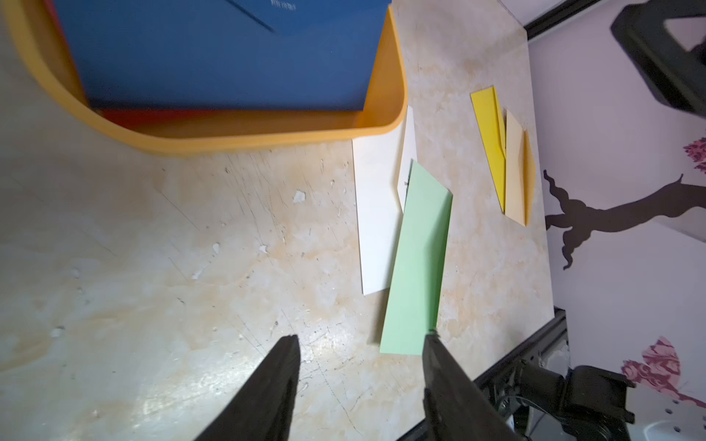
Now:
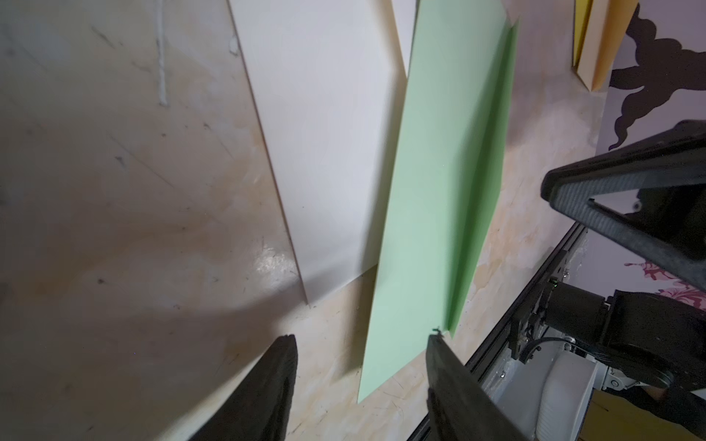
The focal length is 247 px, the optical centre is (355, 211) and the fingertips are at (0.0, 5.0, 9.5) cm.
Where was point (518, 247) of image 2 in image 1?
[483, 320]
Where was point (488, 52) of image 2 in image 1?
[437, 205]
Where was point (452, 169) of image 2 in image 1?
[423, 253]
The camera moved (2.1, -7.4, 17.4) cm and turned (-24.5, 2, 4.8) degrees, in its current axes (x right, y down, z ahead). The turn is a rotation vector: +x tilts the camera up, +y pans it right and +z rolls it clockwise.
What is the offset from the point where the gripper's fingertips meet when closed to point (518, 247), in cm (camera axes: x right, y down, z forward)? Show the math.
Match in image 1: (483, 320)
Lens distortion: small
Without the rotation = (483, 320) rotated by (24.5, -2, -4.8) degrees = (467, 198)
Shift in x = 467 - 518 = -51 px
Pixels from centre = 467 - 355 = 112 px
Depth = (focal length × move right - pixels from centre × move ahead) / shift = (247 × 2.1 - 112 × 17.4) / (-51) = (518.7 - 1948.8) / (-51) = -1430.1 / (-51) = 28.0 cm
Right of the camera ≈ 18.5 cm
Down from the camera ≈ 3.9 cm
Offset = (right, down, depth) - fingertips = (18.5, 3.9, 28.0) - (0.0, 5.0, 9.5) = (18.5, -1.1, 18.5) cm
Between the fingers? no
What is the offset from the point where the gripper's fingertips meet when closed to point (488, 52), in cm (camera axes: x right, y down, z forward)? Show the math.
Match in image 1: (437, 205)
Lens distortion: small
Without the rotation = (437, 205) rotated by (24.5, -2, -4.8) degrees = (431, 84)
Shift in x = 431 - 488 = -57 px
Pixels from centre = 431 - 355 = 76 px
Depth = (focal length × move right - pixels from centre × move ahead) / shift = (247 × 2.1 - 76 × 17.4) / (-57) = (518.7 - 1322.4) / (-57) = -803.7 / (-57) = 14.1 cm
Right of the camera ≈ 7.6 cm
Down from the camera ≈ -8.5 cm
Offset = (right, down, depth) - fingertips = (7.6, -8.5, 14.1) - (0.0, 5.0, 9.5) = (7.6, -13.5, 4.6) cm
Between the fingers? no
